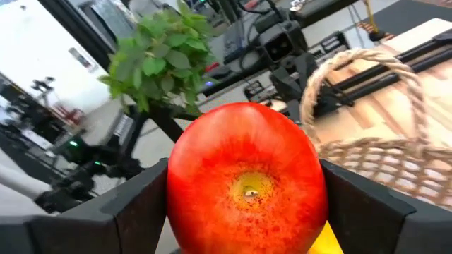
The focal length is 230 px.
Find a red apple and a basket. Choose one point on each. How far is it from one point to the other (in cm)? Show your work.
Red apple: pixel (247, 207), depth: about 8.5 cm
Basket: pixel (407, 164), depth: about 28.8 cm
Difference in the image plane: about 22.3 cm
Depth difference = 28.8 - 8.5 = 20.3 cm
Total distance = sqrt(difference in the image plane^2 + depth difference^2) = sqrt(22.3^2 + 20.3^2) = 30.2 cm
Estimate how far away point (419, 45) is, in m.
0.574
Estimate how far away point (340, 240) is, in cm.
8.6
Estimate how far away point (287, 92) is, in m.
0.369
